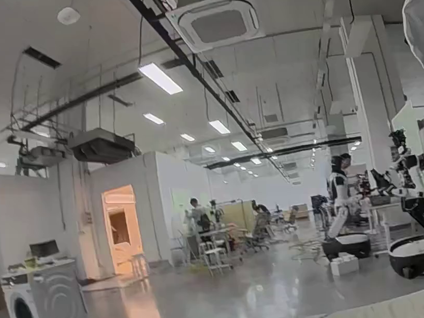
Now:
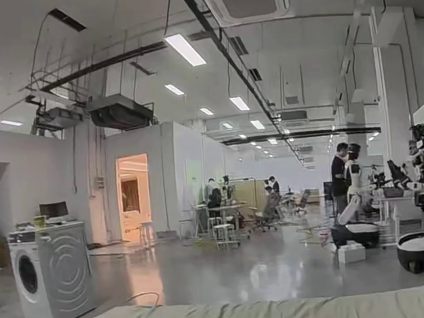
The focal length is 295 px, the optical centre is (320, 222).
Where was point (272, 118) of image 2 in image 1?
[253, 138]
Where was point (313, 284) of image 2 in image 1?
[309, 300]
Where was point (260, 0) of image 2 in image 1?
[230, 22]
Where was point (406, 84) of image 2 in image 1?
[382, 90]
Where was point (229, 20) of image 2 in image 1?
[201, 46]
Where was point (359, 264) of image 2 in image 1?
[352, 275]
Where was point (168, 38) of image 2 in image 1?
[142, 68]
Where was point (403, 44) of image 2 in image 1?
[375, 52]
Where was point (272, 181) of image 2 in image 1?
[258, 201]
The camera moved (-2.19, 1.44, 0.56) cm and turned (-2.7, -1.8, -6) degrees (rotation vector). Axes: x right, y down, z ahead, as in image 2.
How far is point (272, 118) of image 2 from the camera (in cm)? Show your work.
Match in image 1: (253, 138)
Lens distortion: too large to triangulate
Depth ~ 751.1 cm
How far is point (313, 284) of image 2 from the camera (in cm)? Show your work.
Match in image 1: (309, 300)
Lens distortion: small
Without the rotation = (309, 300) rotated by (2.7, 1.8, 6) degrees = (311, 284)
Disparity in x = 311 - 313 = -2 px, too small to triangulate
Depth ~ 296.1 cm
